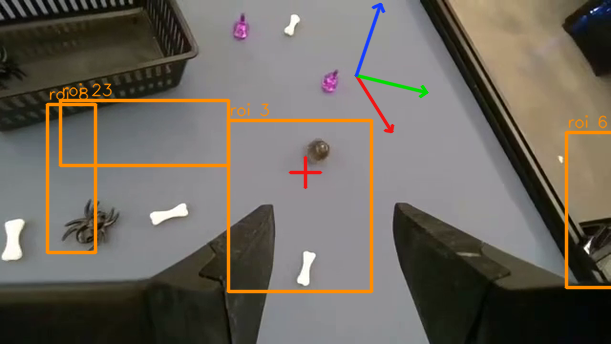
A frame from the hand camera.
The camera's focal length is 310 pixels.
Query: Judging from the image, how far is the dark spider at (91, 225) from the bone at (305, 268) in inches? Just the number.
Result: 6.0
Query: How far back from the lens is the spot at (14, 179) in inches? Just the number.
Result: 8.1
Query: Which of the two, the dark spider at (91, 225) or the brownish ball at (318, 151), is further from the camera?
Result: brownish ball
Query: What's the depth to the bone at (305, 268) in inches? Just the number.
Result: 9.4
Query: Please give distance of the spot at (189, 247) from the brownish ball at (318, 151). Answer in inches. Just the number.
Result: 4.9
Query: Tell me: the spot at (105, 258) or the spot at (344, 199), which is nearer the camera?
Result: spot at (105, 258)
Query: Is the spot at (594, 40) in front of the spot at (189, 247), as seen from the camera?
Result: No
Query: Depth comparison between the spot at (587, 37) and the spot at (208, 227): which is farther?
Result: spot at (587, 37)
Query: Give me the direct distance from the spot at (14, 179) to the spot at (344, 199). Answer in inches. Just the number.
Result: 9.3
